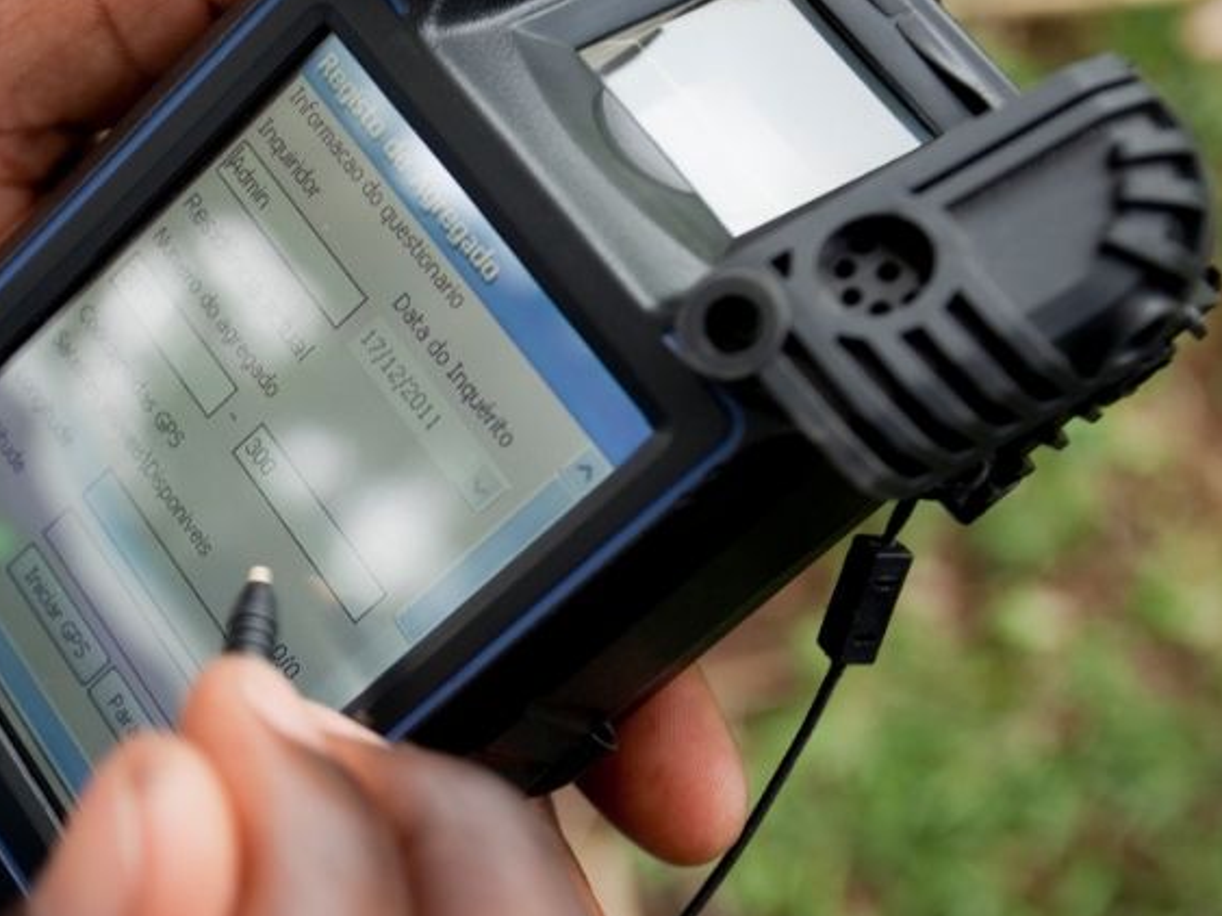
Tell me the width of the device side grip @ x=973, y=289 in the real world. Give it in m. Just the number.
0.035
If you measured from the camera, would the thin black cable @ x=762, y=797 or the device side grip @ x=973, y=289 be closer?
device side grip
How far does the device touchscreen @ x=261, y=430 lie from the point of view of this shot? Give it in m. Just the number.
0.398
